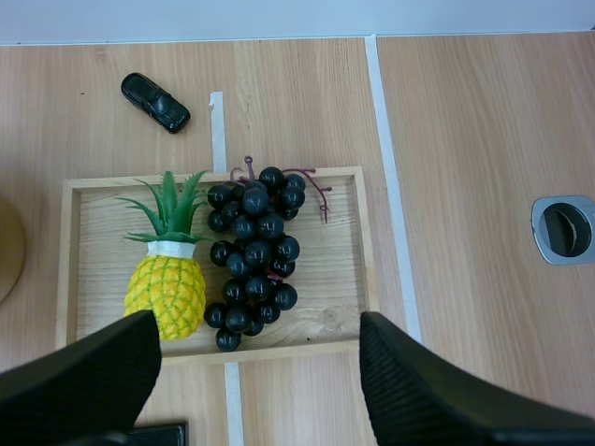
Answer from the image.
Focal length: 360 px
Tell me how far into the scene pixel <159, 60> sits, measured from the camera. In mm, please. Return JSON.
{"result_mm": 364}

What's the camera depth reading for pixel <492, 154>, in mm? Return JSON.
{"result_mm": 368}

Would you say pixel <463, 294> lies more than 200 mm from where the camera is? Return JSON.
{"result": true}

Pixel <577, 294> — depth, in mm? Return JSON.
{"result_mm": 344}

